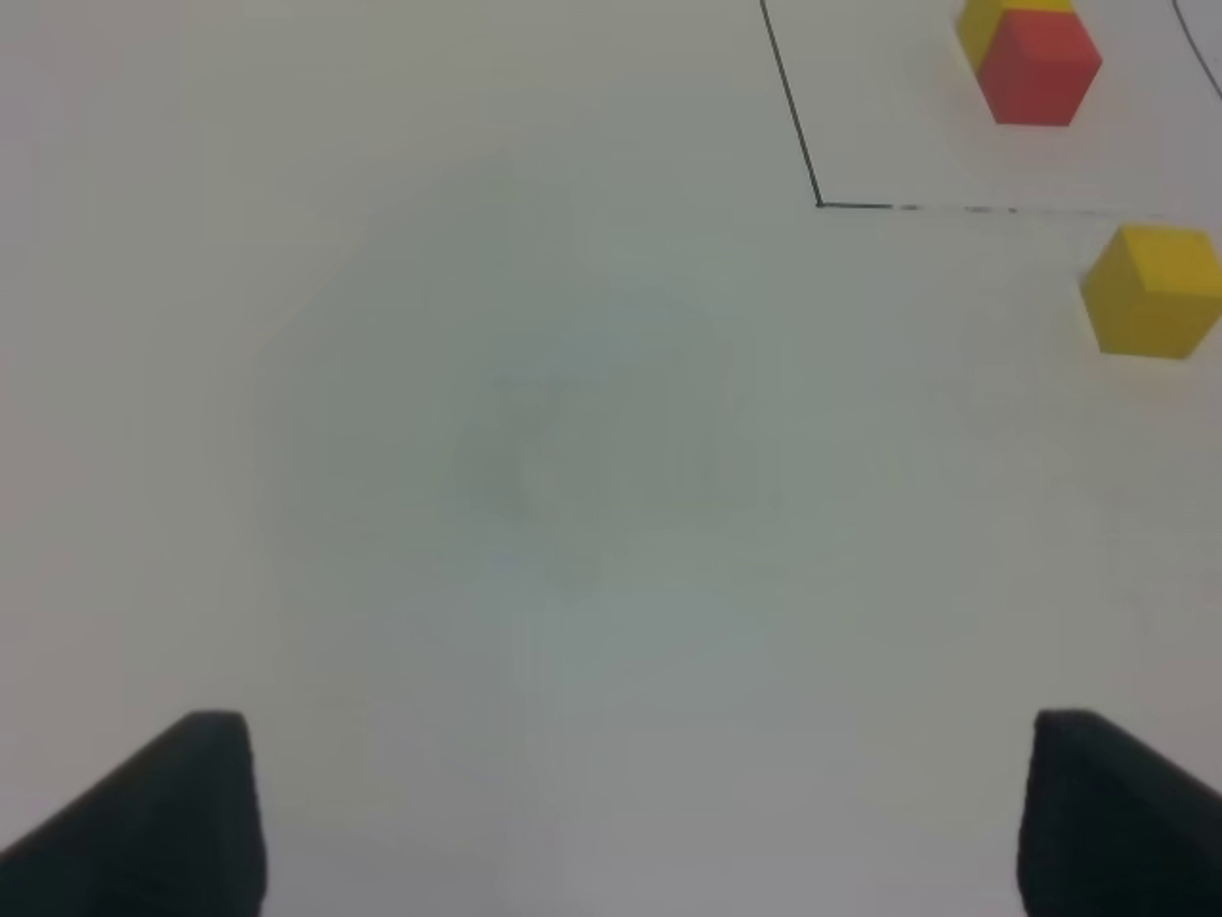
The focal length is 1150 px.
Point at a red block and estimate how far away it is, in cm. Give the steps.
Pixel: (1041, 65)
Edge pixels: (982, 65), (1097, 71)
Size in the image = √((1097 − 982)² + (71 − 65)²) = 115 px
Physical size ≈ 5.7 cm
Depth = focal length × physical size / size in the image = 1150 × 5.7 / 115 = 57.0 cm
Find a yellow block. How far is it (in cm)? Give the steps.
Pixel: (1152, 291)
Edge pixels: (1152, 226), (1152, 356)
Size in the image = 356 − 226 = 130 px
Physical size ≈ 5.5 cm
Depth = focal length × physical size / size in the image = 1150 × 5.5 / 130 = 48.7 cm
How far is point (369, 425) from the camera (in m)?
0.43
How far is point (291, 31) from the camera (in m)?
0.57
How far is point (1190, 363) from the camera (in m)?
0.51
